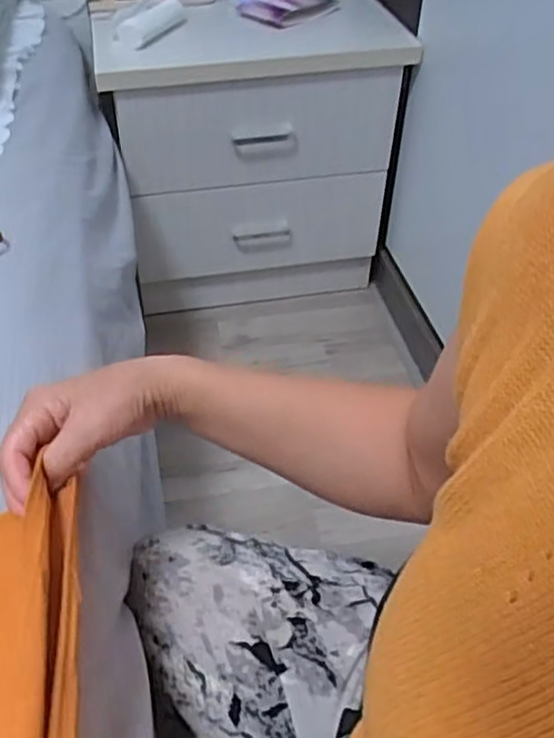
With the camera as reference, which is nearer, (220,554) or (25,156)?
(220,554)

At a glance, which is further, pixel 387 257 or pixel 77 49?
pixel 387 257

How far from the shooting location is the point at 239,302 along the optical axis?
1313mm

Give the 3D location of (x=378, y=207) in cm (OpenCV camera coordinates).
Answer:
(18.1, -28.9, 123.4)

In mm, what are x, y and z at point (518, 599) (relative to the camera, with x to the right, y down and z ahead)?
(80, 77, 244)

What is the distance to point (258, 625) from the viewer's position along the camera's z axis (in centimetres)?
52.7

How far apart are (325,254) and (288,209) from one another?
0.136 meters

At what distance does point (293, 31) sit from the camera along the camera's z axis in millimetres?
1046

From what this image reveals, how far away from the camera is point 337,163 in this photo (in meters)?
1.132

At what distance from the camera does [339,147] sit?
1.111m

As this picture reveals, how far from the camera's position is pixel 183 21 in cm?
105.7

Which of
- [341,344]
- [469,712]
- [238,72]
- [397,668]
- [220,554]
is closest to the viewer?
[469,712]

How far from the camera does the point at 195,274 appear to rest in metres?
1.239

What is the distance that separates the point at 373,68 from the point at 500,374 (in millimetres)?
873

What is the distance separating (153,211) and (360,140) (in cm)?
35.7

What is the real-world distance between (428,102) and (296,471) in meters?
0.844

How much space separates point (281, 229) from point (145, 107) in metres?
0.327

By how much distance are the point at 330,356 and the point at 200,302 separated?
0.264 meters

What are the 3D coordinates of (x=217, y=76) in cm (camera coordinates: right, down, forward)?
(-8.6, -42.6, 97.8)

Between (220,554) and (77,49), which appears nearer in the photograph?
(220,554)

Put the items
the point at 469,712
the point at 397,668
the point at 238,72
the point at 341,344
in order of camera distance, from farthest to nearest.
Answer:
the point at 341,344 > the point at 238,72 > the point at 397,668 > the point at 469,712

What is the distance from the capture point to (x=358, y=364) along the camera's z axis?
123.4 centimetres

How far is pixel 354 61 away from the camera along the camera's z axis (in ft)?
3.258
